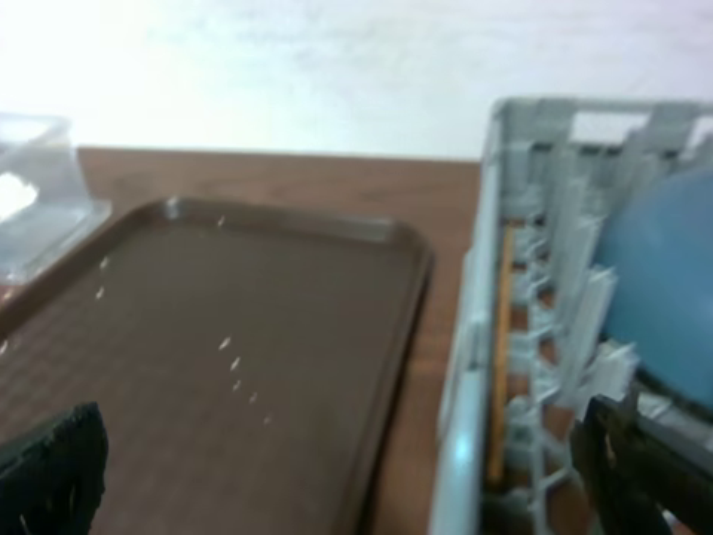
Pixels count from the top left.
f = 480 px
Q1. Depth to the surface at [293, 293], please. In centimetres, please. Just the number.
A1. 37.8

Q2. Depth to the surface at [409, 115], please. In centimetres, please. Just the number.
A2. 56.8

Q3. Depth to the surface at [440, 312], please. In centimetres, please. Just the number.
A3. 35.8

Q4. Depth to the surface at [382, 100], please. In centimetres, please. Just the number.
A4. 56.6

